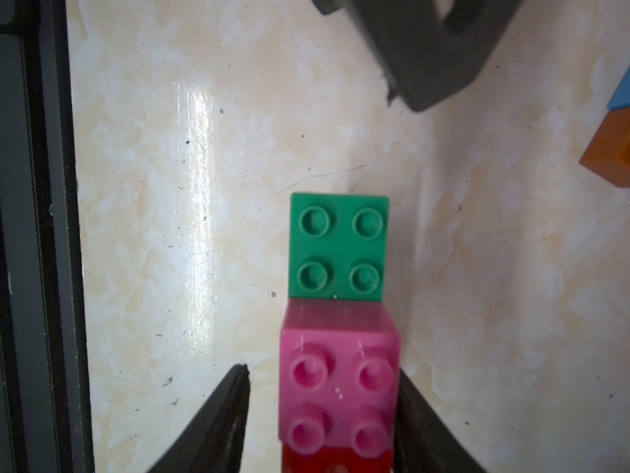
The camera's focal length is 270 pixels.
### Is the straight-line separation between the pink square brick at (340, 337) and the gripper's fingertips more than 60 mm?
no

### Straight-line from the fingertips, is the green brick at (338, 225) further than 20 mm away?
yes

